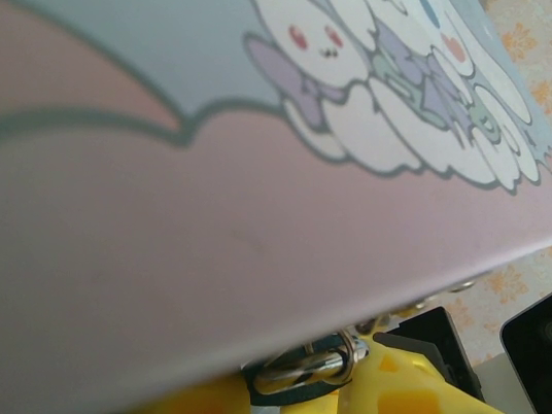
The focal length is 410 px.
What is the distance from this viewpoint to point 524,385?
153mm

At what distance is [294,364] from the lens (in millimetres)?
72

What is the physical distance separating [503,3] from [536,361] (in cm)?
62.9

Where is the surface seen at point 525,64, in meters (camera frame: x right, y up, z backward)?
(0.367, 0.210, -0.583)

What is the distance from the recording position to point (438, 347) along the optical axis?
0.593 feet

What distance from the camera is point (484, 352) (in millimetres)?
600

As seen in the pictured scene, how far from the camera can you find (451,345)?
7.06 inches

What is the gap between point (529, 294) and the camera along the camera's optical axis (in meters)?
0.568

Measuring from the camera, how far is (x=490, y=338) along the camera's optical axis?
1.953ft

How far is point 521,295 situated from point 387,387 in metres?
0.616

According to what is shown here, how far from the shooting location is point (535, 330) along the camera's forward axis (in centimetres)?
15.7

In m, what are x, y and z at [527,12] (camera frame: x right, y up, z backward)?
(0.369, 0.284, -0.583)

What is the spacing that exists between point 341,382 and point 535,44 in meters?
0.677

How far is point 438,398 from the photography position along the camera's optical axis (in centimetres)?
6.6

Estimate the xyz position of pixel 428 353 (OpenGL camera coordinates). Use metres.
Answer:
(0.062, -0.060, -0.160)
